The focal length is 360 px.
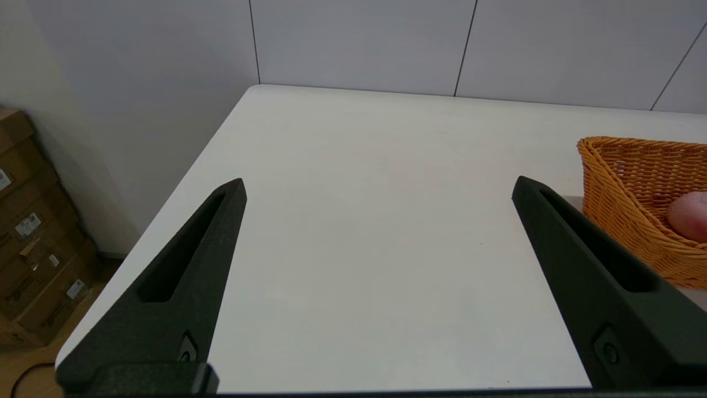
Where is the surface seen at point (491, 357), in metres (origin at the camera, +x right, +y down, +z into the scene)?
(0.103, 0.120, 0.276)

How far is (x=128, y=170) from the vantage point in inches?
32.68

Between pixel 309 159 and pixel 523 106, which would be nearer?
pixel 309 159

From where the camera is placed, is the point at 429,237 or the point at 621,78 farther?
the point at 621,78

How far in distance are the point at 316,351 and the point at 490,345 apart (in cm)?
13.9

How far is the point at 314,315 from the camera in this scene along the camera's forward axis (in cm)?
29.3

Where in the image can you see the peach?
(688, 216)

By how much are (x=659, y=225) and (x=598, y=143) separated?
13.9 centimetres

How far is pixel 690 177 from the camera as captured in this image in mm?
423

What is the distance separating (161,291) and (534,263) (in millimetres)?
355

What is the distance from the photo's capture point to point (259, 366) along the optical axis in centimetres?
25.8

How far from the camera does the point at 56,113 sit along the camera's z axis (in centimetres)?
75.3

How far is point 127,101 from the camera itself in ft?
2.311

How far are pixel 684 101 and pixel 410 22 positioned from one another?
0.531 meters

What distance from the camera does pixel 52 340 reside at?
0.963m

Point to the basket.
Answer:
(624, 183)

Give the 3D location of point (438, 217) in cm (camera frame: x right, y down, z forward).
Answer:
(8.9, 1.5, 39.7)

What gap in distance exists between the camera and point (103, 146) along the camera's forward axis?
792 millimetres
